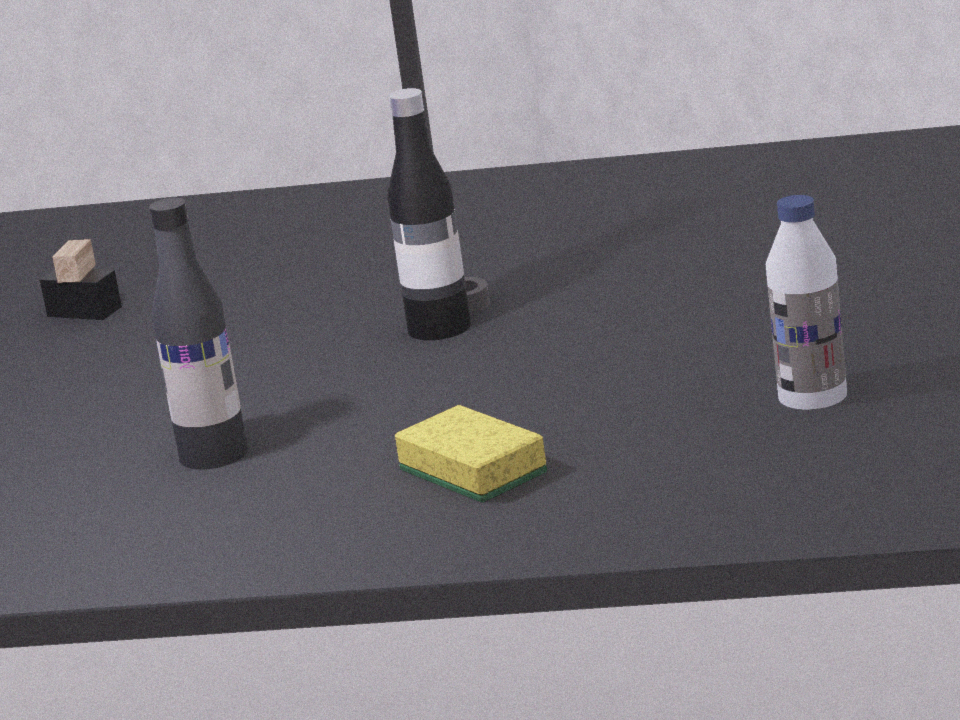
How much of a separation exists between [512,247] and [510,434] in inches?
20.96

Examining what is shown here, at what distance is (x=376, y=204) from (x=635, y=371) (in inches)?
23.31

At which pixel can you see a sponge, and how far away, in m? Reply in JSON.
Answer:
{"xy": [471, 453], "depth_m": 2.190}

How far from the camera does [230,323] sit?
8.609ft

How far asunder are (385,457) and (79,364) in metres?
0.426

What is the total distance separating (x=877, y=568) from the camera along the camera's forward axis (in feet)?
6.605

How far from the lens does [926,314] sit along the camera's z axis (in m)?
2.419

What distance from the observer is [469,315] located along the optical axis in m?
2.535

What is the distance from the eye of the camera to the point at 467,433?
222.7 centimetres

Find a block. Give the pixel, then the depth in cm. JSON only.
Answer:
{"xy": [74, 260], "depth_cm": 266.2}

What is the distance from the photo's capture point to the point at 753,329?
2.439m

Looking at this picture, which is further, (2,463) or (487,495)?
(2,463)

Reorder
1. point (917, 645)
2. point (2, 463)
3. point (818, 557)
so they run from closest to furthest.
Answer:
point (818, 557)
point (2, 463)
point (917, 645)

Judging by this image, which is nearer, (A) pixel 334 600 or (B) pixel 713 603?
(A) pixel 334 600

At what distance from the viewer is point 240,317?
263.5cm

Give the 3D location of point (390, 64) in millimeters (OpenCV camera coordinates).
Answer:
(-173, -571, 5229)

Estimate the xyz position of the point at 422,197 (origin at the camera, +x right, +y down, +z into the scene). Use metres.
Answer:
(-0.052, -0.148, 2.462)

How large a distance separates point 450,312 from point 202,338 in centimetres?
31.7

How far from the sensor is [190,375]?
2.278m
